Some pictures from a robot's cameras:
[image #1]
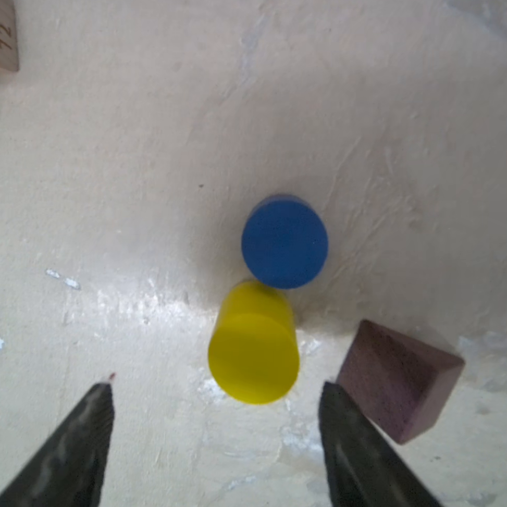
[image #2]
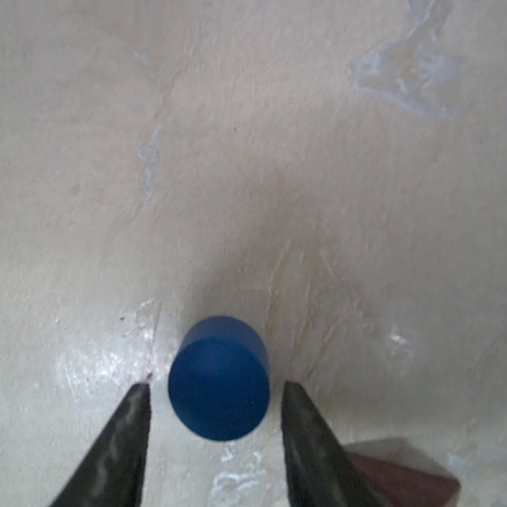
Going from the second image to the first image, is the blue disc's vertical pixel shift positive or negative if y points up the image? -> positive
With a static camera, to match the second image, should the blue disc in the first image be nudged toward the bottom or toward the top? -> toward the bottom
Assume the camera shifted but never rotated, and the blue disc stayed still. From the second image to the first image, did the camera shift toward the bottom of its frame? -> yes
